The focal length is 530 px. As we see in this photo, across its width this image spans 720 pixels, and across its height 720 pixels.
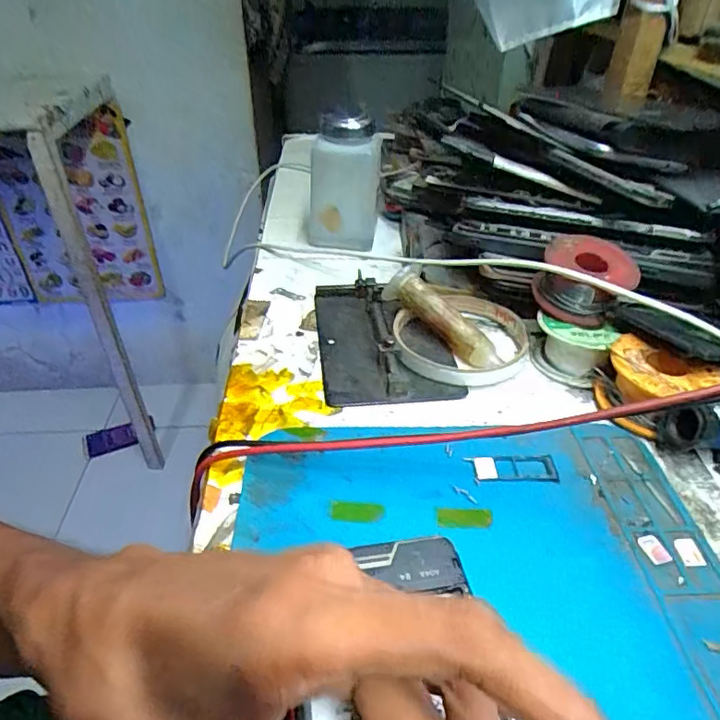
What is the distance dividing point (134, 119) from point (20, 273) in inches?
21.12

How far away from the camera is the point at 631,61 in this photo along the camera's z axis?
1.321 ft

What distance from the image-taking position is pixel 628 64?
0.41 meters

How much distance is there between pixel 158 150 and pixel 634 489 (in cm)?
151.1

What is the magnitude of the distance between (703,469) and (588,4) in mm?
297

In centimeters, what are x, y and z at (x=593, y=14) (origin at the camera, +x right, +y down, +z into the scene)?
(14.9, -22.1, 34.1)

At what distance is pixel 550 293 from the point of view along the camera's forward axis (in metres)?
0.32

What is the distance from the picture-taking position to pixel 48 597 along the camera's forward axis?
0.539 feet

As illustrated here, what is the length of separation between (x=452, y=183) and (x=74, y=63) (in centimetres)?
98.2

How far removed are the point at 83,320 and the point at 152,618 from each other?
1.64 metres

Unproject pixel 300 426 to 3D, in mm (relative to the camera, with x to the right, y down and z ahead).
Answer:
(-31, 34, 274)

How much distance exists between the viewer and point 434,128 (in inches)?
21.24

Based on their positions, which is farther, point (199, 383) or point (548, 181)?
point (199, 383)

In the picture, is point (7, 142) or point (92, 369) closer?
point (7, 142)

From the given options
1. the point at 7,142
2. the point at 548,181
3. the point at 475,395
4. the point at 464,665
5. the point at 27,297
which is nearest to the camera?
the point at 464,665

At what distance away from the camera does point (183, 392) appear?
5.485 ft

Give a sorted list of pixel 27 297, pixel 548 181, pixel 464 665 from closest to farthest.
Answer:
1. pixel 464 665
2. pixel 548 181
3. pixel 27 297

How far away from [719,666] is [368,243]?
356mm

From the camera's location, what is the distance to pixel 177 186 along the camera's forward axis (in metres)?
1.47

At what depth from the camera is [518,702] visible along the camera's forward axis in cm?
10.5

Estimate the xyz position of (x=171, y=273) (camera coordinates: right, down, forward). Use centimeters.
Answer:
(-54.9, -25.1, 155.4)

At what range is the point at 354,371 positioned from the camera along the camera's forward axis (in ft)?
1.03

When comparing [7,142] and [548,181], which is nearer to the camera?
[548,181]
